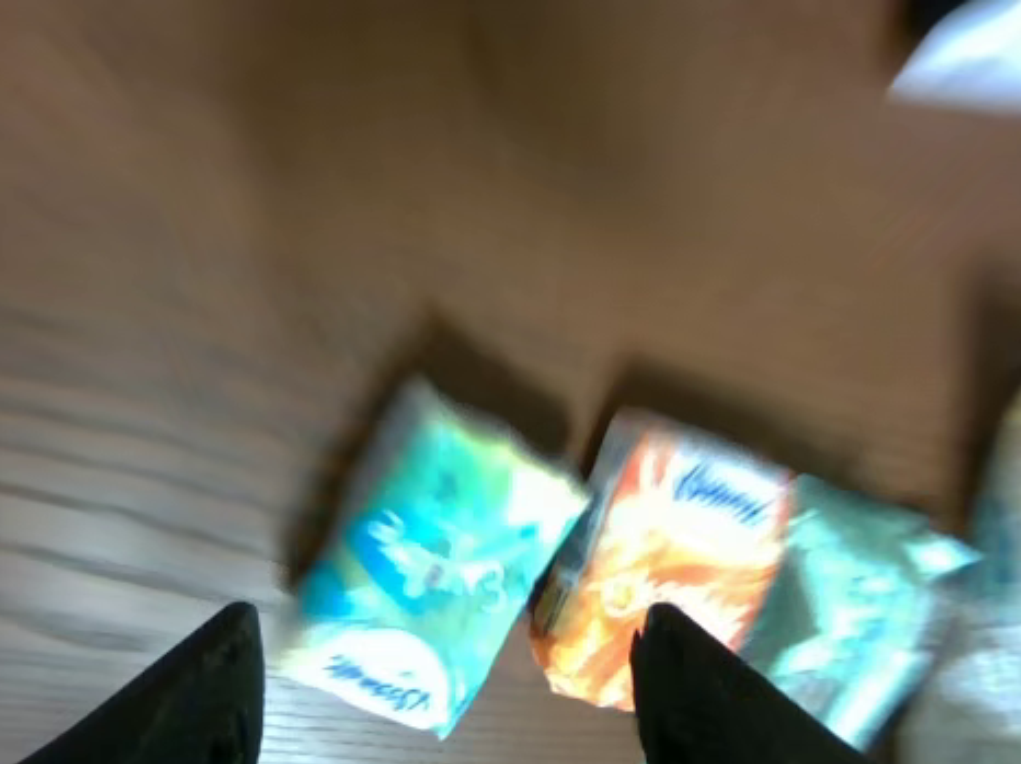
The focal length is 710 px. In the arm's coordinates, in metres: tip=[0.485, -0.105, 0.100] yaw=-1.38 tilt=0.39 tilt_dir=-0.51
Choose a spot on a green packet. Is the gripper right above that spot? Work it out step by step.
Green packet: at (461, 506)
Spot straight below the gripper: (354, 483)
Error right in the image ~ 0.024 m
Error up in the image ~ -0.005 m
Image right, in the arm's axes = (cos(yaw), sin(yaw)) = (cos(-1.38), sin(-1.38)) = (0.190, -0.982)
Image up, in the arm's axes = (-sin(yaw), cos(yaw)) = (0.982, 0.190)
Move = error right * image right + error up * image up = 0.024 * (0.190, -0.982) + (-0.005) * (0.982, 0.190) = (0.000, -0.025) m
Goal = tip + move = (0.485, -0.105) + (0.000, -0.025) = (0.485, -0.130) m
Distance to move = sqrt(0.000**2 + (-0.025)**2) = 0.025 m
Lined up (within 0.02 m)? 0.025 >= 0.02, so no
